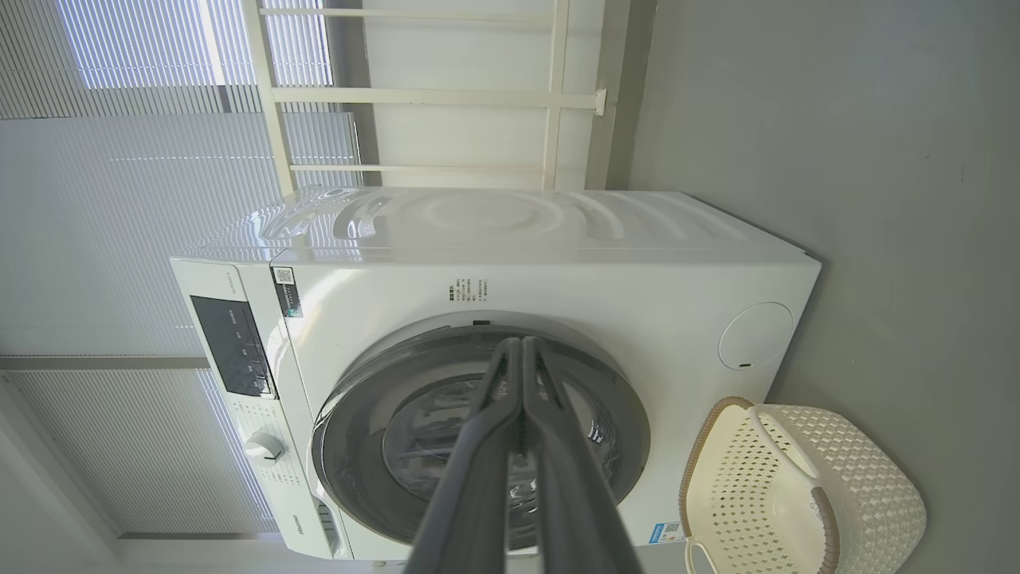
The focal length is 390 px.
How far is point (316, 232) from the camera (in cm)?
48.6
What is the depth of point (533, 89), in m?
1.086
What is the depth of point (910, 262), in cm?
37.5
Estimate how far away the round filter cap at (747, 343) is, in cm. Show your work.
Actual size ≈ 10.4 cm
Edge pixels: (726, 365), (785, 307)
Size in the image = √((785 - 726)² + (365 - 307)²) = 83 px
Distance from the camera = focal length · actual size / size in the image = 390 · 10.4 / 83 = 48.9 cm
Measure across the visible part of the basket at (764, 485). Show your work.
Actual size ≈ 29.0 cm
Edge pixels: (681, 485), (914, 485)
Size in the image = 914 - 681 = 233 px
